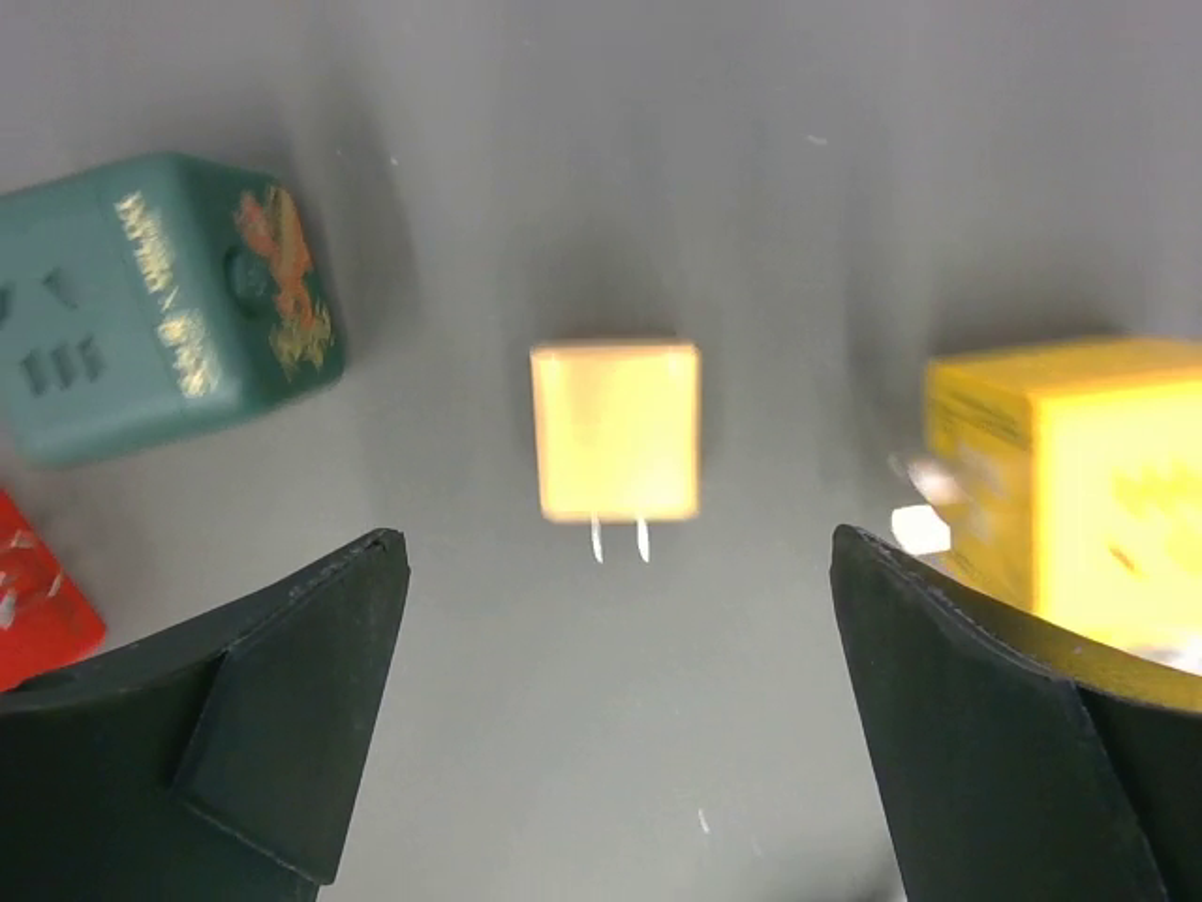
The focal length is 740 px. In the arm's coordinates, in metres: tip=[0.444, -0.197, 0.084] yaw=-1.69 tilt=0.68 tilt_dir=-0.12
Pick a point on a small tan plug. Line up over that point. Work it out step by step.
Small tan plug: pixel (613, 429)
Going straight down, the gripper lands at: (616, 503)
Offset right in the picture ≈ 0.000 m
Offset up in the picture ≈ 0.018 m
Picture right, in the arm's axes = (cos(yaw), sin(yaw)) = (cos(-1.69), sin(-1.69)) = (-0.119, -0.993)
Picture up, in the arm's axes = (-sin(yaw), cos(yaw)) = (0.993, -0.119)
Move = offset right * picture right + offset up * picture up = 0.000 * (-0.119, -0.993) + 0.018 * (0.993, -0.119) = (0.018, -0.002) m
Goal = tip + move = (0.444, -0.197) + (0.018, -0.002) = (0.462, -0.199) m
Length of the move = sqrt(0.018^2 + (-0.002)^2) = 0.018 m
Lined up to begin with (within 0.02 m)? 0.018 < 0.02, so yes
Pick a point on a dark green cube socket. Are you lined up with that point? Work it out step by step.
Dark green cube socket: pixel (169, 311)
Going straight down, the gripper lands at: (616, 503)
Offset right in the picture ≈ -0.089 m
Offset up in the picture ≈ 0.048 m
Picture right, in the arm's axes = (cos(yaw), sin(yaw)) = (cos(-1.69), sin(-1.69)) = (-0.119, -0.993)
Picture up, in the arm's axes = (-sin(yaw), cos(yaw)) = (0.993, -0.119)
Move = offset right * picture right + offset up * picture up = -0.089 * (-0.119, -0.993) + 0.048 * (0.993, -0.119) = (0.058, 0.083) m
Goal = tip + move = (0.444, -0.197) + (0.058, 0.083) = (0.502, -0.114) m
Length of the move = sqrt(0.058^2 + 0.083^2) = 0.101 m
Lined up (within 0.02 m)? 0.101 >= 0.02, so no
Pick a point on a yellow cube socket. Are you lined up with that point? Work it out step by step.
Yellow cube socket: pixel (1071, 493)
Going straight down, the gripper lands at: (616, 503)
Offset right in the picture ≈ 0.093 m
Offset up in the picture ≈ 0.010 m
Picture right, in the arm's axes = (cos(yaw), sin(yaw)) = (cos(-1.69), sin(-1.69)) = (-0.119, -0.993)
Picture up, in the arm's axes = (-sin(yaw), cos(yaw)) = (0.993, -0.119)
Move = offset right * picture right + offset up * picture up = 0.093 * (-0.119, -0.993) + 0.010 * (0.993, -0.119) = (-0.001, -0.094) m
Goal = tip + move = (0.444, -0.197) + (-0.001, -0.094) = (0.443, -0.291) m
Length of the move = sqrt((-0.001)^2 + (-0.094)^2) = 0.094 m
Lined up (within 0.02 m)? 0.094 >= 0.02, so no
